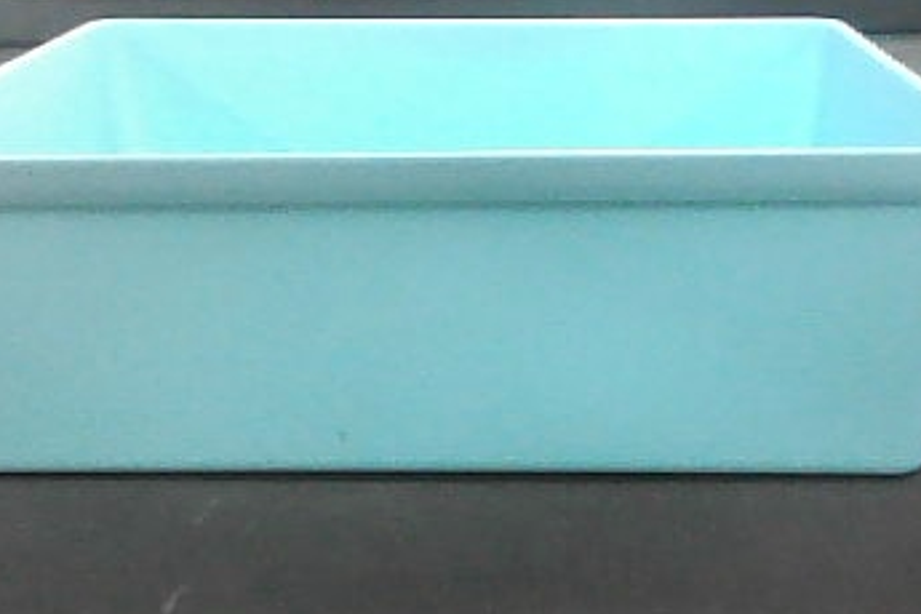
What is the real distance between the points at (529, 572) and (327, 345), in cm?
8.9
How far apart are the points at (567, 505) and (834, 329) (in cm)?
9.1
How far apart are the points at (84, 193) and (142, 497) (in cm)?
9.1
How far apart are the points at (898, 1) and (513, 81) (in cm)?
62.7
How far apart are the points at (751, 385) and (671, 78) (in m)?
0.236
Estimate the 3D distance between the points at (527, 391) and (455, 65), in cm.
23.9
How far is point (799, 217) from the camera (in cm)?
35.3
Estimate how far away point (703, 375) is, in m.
0.376
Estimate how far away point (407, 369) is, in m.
0.381
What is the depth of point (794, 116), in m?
0.571
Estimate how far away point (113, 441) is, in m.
0.391
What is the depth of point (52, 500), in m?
0.389
